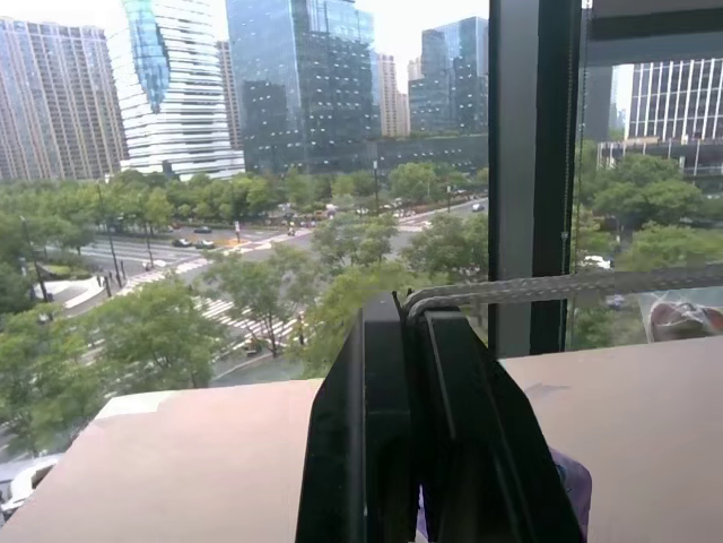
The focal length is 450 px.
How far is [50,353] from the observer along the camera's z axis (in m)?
0.87

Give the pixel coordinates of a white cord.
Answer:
[564,286]

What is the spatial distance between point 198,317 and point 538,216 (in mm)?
681

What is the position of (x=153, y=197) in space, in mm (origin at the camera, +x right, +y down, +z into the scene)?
(-393, -138, 829)

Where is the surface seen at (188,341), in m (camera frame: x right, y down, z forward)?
(-0.353, 0.142, 0.896)

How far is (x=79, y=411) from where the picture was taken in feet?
2.93

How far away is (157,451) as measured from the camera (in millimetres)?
408

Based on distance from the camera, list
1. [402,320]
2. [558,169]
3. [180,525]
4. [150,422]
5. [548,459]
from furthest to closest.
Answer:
[558,169], [150,422], [180,525], [402,320], [548,459]

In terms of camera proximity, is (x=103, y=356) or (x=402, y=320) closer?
(x=402, y=320)

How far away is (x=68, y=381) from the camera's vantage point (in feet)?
2.89

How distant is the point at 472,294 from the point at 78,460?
458 mm

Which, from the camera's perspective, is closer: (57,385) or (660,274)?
(660,274)

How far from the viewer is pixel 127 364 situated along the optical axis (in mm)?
890

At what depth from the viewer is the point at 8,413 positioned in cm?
87.1

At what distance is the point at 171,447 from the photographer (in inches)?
16.27

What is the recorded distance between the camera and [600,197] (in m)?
0.81

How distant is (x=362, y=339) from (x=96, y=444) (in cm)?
46.4

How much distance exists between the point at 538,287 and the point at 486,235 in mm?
820
